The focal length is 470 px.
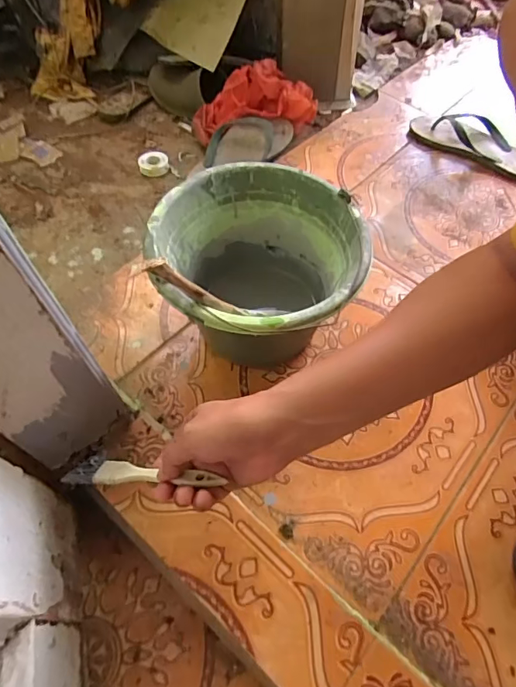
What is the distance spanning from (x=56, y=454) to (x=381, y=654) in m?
0.36

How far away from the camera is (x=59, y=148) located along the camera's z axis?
883 mm

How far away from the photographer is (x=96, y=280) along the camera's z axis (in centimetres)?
72.1

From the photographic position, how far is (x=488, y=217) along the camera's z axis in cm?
75.4

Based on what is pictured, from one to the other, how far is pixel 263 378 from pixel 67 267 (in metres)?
0.36

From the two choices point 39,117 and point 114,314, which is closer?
point 114,314

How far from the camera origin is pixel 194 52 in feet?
2.91

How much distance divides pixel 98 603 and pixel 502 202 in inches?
32.24

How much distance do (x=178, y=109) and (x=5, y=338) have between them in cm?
73.9

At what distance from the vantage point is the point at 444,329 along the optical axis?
1.192ft

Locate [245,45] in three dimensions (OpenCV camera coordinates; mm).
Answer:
(-23, -636, 970)

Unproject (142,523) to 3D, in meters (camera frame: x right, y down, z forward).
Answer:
(-0.115, 0.181, 0.507)

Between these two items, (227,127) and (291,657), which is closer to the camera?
(291,657)

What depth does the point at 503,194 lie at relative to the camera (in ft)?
2.55

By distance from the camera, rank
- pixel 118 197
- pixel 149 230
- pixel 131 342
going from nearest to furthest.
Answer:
pixel 149 230, pixel 131 342, pixel 118 197

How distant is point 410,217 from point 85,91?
0.70m

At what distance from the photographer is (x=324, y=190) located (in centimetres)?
56.1

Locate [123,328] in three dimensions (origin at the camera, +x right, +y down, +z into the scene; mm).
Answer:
(-175, -22, 646)

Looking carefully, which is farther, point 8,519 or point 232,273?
point 232,273

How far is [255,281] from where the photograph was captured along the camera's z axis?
0.69m

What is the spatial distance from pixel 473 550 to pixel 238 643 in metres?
0.26

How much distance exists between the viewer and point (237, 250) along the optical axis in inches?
26.01

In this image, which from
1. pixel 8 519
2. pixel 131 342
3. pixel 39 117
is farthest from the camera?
pixel 39 117
